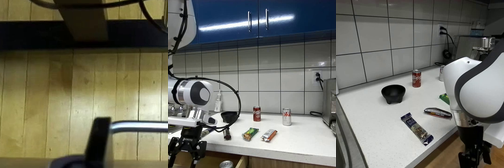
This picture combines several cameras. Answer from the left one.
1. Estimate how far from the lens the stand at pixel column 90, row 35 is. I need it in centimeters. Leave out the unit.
86.3
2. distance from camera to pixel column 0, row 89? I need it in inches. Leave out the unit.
40.1
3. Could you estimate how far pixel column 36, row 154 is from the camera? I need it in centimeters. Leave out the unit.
98.6
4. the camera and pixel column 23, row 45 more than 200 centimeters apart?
no
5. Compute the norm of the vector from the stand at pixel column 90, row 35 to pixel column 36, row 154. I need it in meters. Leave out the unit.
0.337
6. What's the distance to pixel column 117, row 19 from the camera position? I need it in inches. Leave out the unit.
39.7
